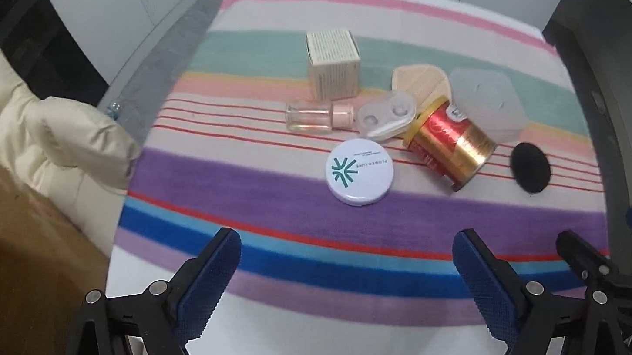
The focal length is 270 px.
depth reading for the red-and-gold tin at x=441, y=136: 195 millimetres
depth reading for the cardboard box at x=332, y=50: 229 millimetres
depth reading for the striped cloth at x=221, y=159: 234 millimetres
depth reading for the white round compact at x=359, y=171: 216 millimetres
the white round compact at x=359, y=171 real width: 56 millimetres
